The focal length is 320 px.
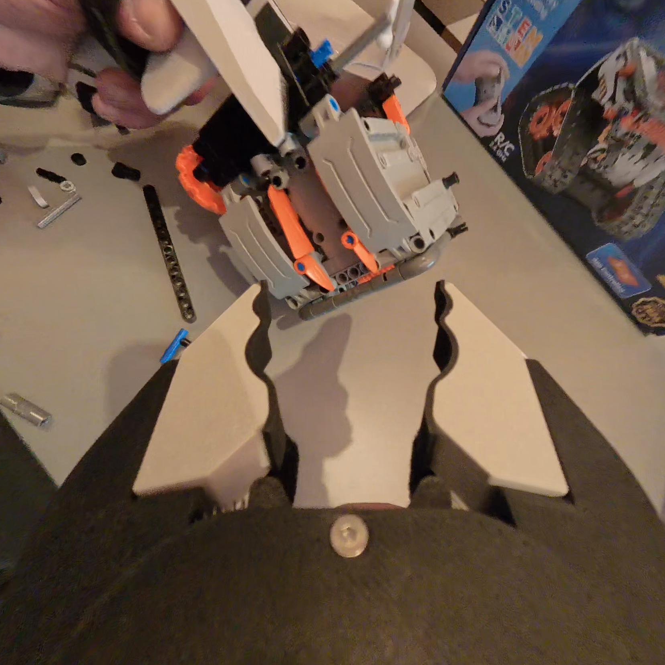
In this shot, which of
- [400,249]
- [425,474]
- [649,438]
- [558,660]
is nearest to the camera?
[558,660]

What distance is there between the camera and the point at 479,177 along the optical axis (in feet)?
0.984

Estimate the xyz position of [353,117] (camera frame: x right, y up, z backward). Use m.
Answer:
(0.008, 0.078, -0.111)

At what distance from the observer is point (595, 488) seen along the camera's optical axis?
5.9 centimetres

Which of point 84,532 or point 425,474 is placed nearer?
point 84,532

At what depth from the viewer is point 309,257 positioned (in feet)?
0.503

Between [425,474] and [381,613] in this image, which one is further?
[425,474]

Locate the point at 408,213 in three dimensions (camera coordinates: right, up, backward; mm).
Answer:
(31, 48, -124)

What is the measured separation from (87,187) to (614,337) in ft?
1.465

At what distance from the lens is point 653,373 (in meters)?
0.280

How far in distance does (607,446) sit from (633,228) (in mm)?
287

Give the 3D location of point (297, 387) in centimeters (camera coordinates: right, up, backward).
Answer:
(-2.2, -3.6, -22.3)

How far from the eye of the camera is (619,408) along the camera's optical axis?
26.5 centimetres

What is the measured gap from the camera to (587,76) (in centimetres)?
21.6

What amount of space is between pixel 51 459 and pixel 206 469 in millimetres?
183

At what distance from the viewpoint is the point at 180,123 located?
0.834ft

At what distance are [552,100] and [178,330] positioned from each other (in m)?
0.339

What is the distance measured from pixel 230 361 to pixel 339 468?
0.152 m

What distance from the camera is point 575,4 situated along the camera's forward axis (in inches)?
7.90

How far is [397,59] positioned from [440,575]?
1.369 feet

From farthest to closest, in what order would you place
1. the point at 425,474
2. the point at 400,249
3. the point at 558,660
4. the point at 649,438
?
the point at 649,438 > the point at 425,474 > the point at 400,249 > the point at 558,660

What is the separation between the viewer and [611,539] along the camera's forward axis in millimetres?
52

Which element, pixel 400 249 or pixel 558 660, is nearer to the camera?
pixel 558 660
